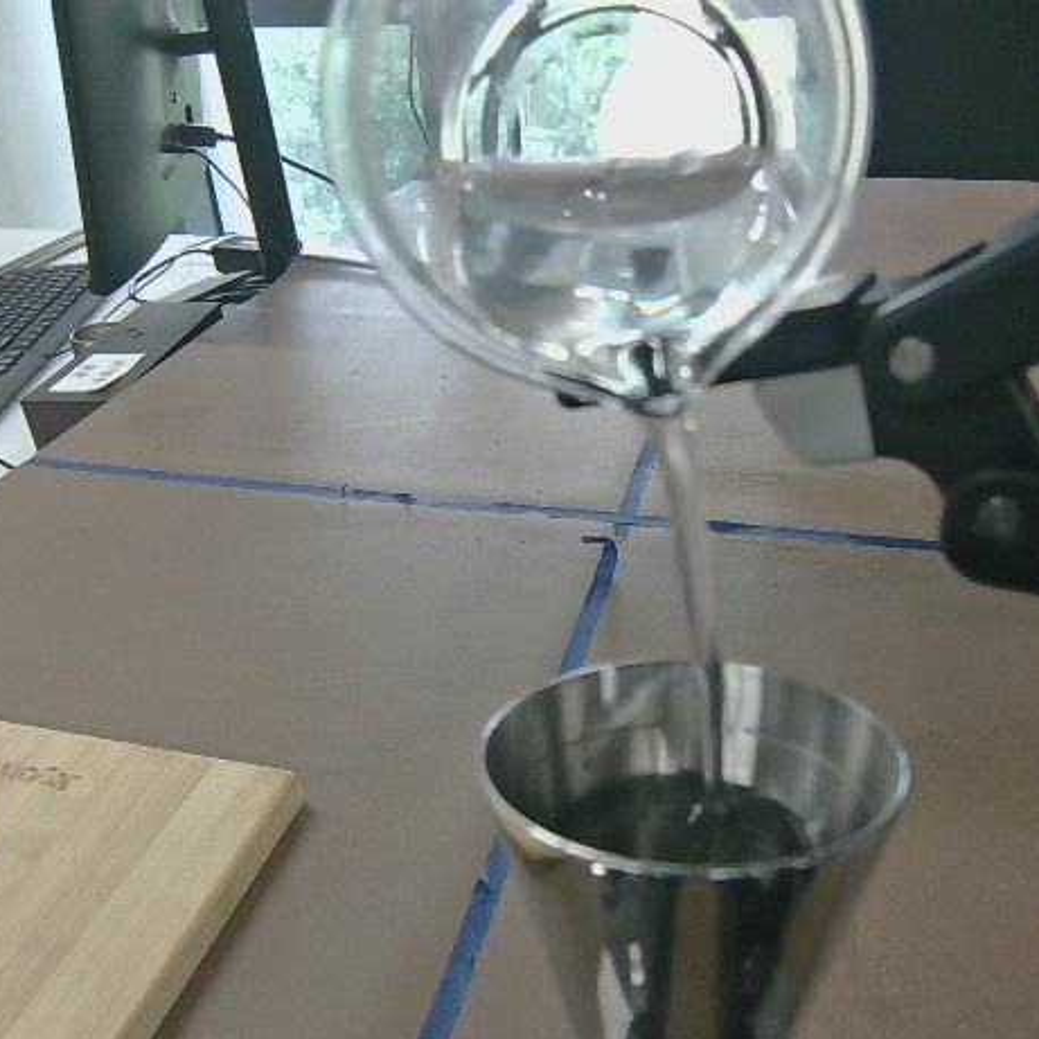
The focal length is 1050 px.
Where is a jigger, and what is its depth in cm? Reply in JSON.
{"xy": [684, 963], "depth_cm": 10.3}
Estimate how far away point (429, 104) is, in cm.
12.7
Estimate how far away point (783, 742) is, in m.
0.130
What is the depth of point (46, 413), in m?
0.852
